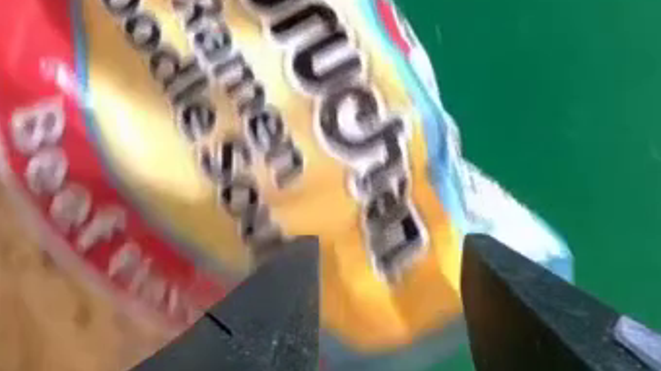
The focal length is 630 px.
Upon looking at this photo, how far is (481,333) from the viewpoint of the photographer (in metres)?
0.095

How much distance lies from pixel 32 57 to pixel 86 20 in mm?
11

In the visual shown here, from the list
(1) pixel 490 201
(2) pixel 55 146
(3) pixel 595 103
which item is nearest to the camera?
(2) pixel 55 146

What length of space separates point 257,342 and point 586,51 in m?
0.119

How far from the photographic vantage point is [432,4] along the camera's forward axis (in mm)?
149

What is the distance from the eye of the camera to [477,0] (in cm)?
14.9

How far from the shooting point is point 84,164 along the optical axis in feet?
0.358

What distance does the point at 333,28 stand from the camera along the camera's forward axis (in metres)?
0.112

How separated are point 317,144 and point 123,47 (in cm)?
3.8

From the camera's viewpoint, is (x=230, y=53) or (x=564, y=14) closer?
(x=230, y=53)

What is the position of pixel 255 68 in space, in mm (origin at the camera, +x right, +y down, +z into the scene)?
(-13, -20, 111)

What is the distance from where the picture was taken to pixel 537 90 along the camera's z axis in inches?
6.06

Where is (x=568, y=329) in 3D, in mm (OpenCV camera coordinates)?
(27, 16, 71)

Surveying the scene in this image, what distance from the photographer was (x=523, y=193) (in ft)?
0.523

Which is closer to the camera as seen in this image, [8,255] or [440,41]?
[8,255]

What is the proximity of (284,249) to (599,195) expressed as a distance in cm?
9.8

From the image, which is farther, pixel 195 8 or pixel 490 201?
pixel 490 201

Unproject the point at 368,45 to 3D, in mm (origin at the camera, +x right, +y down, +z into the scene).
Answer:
(7, -26, 115)

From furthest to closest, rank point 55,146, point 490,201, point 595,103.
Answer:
point 595,103 > point 490,201 > point 55,146

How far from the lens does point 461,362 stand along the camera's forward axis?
0.169 meters

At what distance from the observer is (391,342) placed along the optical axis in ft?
0.412

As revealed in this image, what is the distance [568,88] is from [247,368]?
0.119 m

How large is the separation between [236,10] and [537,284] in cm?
6.7
